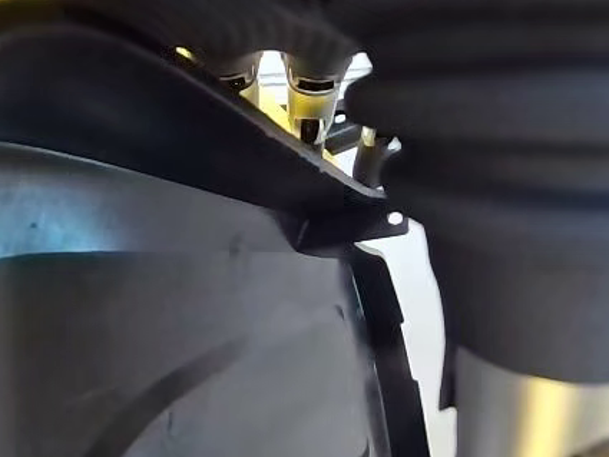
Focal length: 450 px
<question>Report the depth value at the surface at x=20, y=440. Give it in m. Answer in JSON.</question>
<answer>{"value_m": 0.081}</answer>
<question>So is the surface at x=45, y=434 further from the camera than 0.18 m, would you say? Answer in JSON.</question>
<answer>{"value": false}</answer>
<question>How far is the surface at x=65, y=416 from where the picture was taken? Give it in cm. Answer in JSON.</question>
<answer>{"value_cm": 9.0}</answer>
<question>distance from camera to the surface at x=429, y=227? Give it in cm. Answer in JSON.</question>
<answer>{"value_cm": 6.6}</answer>
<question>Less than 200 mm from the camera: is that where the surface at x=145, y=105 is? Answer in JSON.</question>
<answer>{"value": true}</answer>
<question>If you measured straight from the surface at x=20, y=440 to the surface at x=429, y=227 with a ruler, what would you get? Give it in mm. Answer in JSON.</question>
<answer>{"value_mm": 86}</answer>
